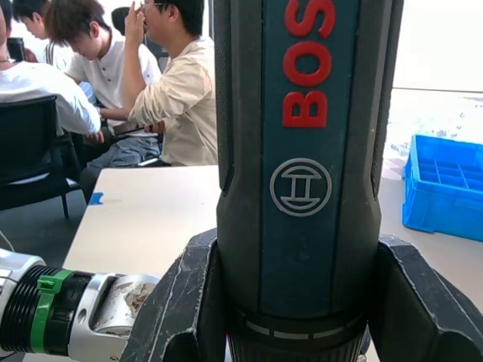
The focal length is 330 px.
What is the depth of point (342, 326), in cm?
7.3
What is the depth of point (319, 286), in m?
0.068
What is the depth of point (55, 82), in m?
1.103
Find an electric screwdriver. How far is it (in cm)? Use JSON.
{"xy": [305, 67], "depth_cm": 5.6}
